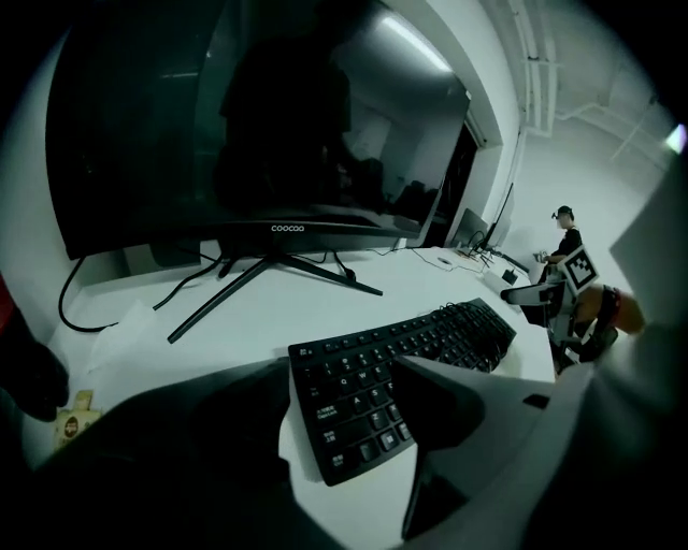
<question>What's the camera's distance to the point at <335, 239> in millimeters? Answer in a sentence.</question>
<answer>The camera sees the point at <335, 239> at a depth of 408 millimeters.</answer>
<question>What's farther from the viewpoint: the point at <261, 214> or the point at <317, 315>? Answer in a sentence.</question>
<answer>Comparing the point at <317, 315> and the point at <261, 214>, the more distant object is the point at <317, 315>.</answer>
<question>the depth at the point at <317, 237> in millimeters? Answer in a sentence.</question>
<answer>By my estimate, the point at <317, 237> is 377 millimeters from the camera.</answer>
<question>Looking at this photo, what's the depth of the point at <454, 302> in millimeters? Answer in a sentence.</question>
<answer>The point at <454, 302> appears at a camera distance of 346 millimeters.</answer>
<question>When you look at this picture and think about how far things are from the camera, which would you say is nearer, the point at <354, 370> or the point at <375, 246>? Answer in a sentence.</question>
<answer>Of the point at <354, 370> and the point at <375, 246>, nearest the camera position is the point at <354, 370>.</answer>
<question>Could you work out the distance between the point at <261, 214> and the point at <335, 239> in millimeters? Answer in a sentence.</question>
<answer>The real-world distance between the point at <261, 214> and the point at <335, 239> is approximately 247 millimeters.</answer>
